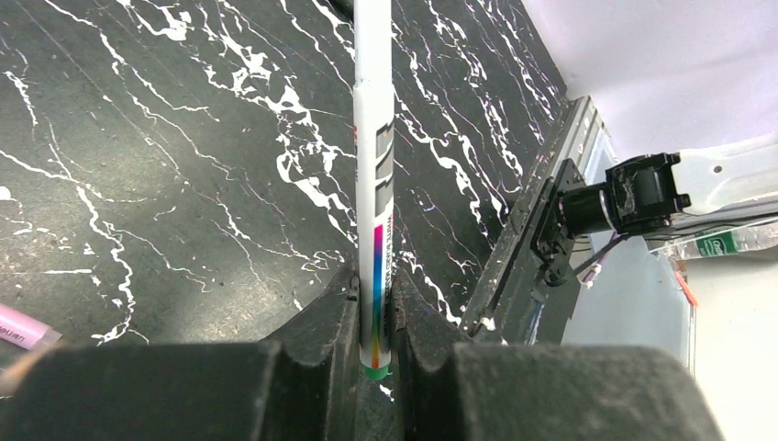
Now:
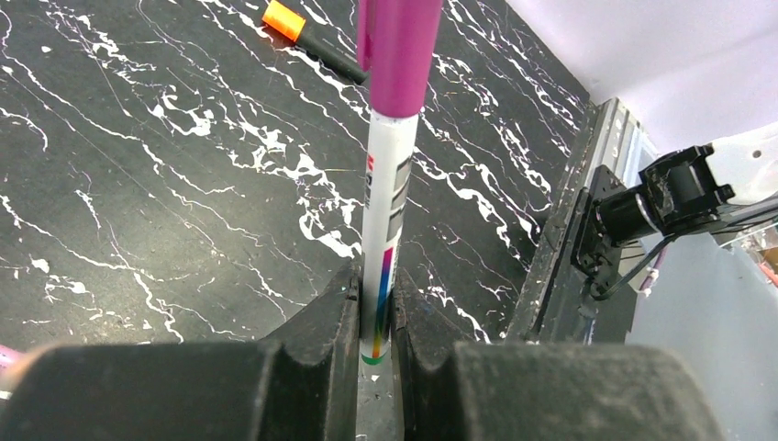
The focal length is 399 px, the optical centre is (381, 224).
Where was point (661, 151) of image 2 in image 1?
[618, 155]
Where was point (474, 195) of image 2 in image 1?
[454, 165]
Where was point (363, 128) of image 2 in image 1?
[354, 72]
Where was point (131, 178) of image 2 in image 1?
[82, 72]
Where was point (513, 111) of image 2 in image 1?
[499, 88]
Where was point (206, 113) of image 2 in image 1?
[183, 15]
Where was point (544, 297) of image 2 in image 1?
[502, 276]
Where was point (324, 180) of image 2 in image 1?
[308, 120]
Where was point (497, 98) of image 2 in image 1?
[486, 72]
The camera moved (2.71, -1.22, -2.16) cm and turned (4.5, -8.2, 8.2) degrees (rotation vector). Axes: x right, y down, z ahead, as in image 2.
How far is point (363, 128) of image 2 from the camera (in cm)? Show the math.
Match in image 1: (354, 72)
Lens distortion: small
With the camera's turn undone = (354, 72) rotated by (-4.5, 8.2, -8.2) degrees = (392, 108)
Shift in x = 392 - 363 = 29 px
Pixels from centre = 392 - 381 = 11 px
Depth = (focal length · move right - pixels from centre · move ahead) / shift = (399 · 2.71 - 11 · (-2.16)) / 29 = (1081.29 - (-23.76)) / 29 = 1105.05 / 29 = 38.1 cm
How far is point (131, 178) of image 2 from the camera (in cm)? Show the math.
Match in image 1: (82, 72)
Lens distortion: small
With the camera's turn undone = (82, 72) rotated by (-4.5, 8.2, -8.2) degrees = (154, 154)
Shift in y = 154 - 178 = -24 px
Pixels from centre = 154 - 224 = -70 px
Depth = (focal length · move down - pixels from centre · move ahead) / shift = (399 · (-1.22) - (-70) · (-2.16)) / (-24) = (-486.78 - 151.2) / (-24) = -637.98 / (-24) = 26.6 cm
